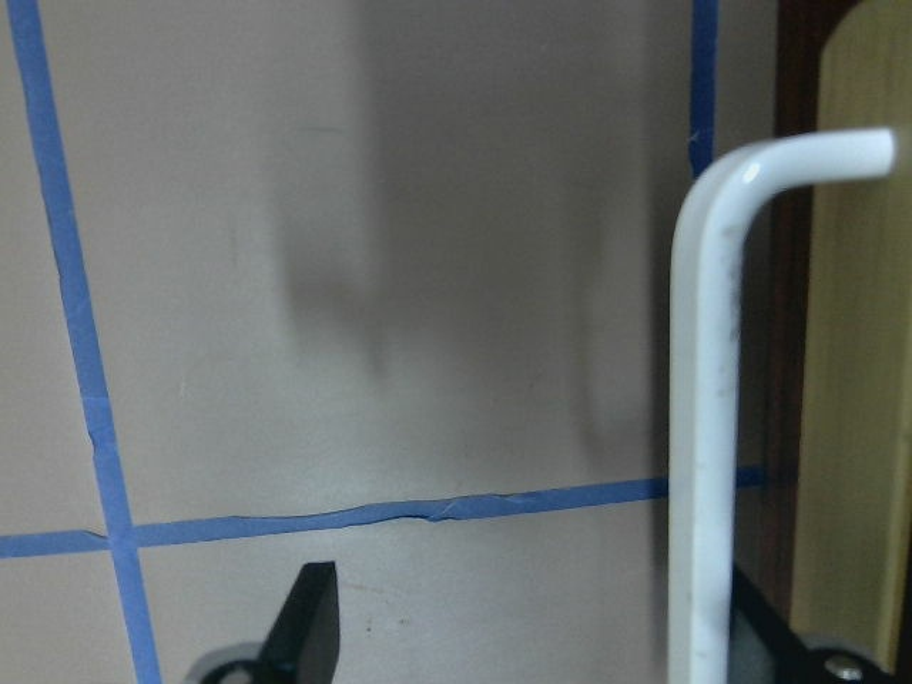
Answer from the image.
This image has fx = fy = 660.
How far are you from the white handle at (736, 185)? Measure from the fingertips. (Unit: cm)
~10.5 centimeters
